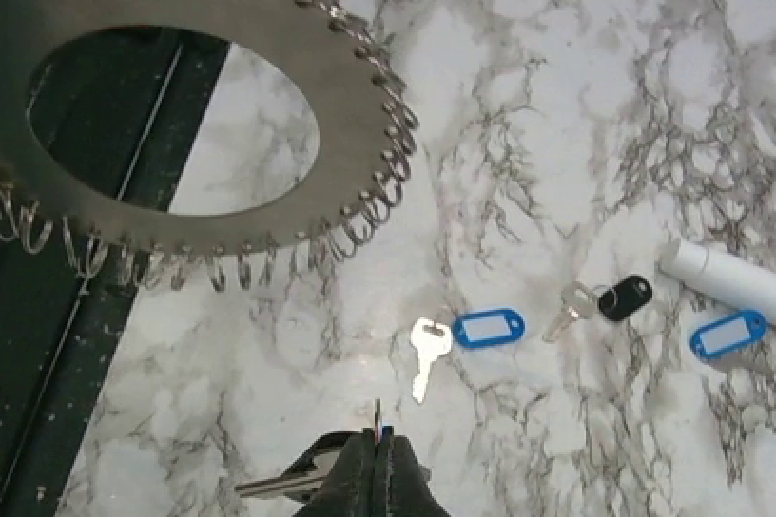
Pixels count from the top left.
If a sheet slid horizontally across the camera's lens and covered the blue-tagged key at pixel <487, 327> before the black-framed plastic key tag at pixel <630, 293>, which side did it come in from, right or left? Left.
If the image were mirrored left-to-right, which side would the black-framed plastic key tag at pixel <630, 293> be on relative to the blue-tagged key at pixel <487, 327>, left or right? Left.
